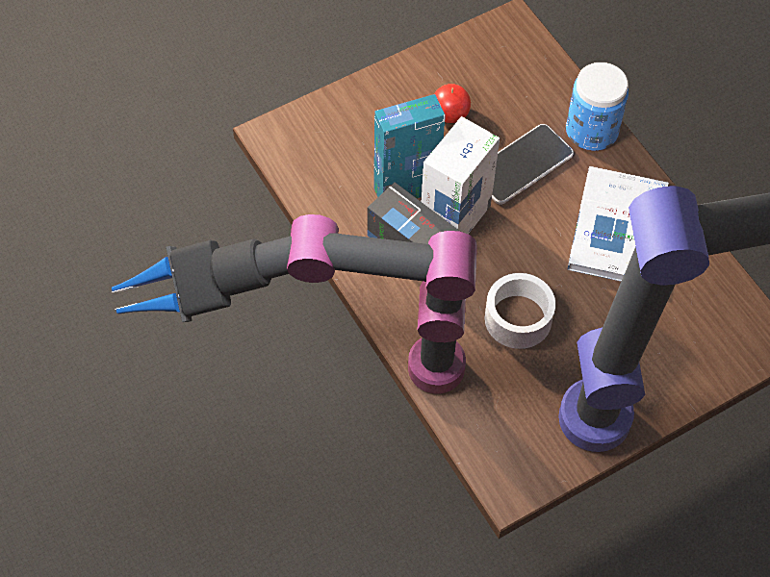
Q1. What depth would a depth sensor at the camera report for the box at 406,142? Answer in a sentence.
A1. It's 2.09 metres away.

Q2. depth of the book at 606,223
Tell me briefly.
A2. Maybe 2.19 metres.

Q3. Along the optical axis, what's the offset from pixel 601,492 to pixel 4,45? Answer in a sentence.
A3. Pixel 4,45 sits 0.49 metres further back.

Q4. From the book at 606,223, how far is the phone at 527,162? Tell me briefly.
A4. 0.16 metres

Q5. Straight-line distance, pixel 433,145 to the box at 406,142? Answer in a sentence.
A5. That's roughly 0.05 metres.

Q6. What's the z-distance of the phone at 527,162 from the camera? Tell me briefly.
A6. Close to 2.25 metres.

Q7. Range to pixel 433,145? Answer in a sentence.
A7. I'd estimate 2.12 metres.

Q8. Depth reading at pixel 430,457? Answer in a sentence.
A8. I'd say 2.72 metres.

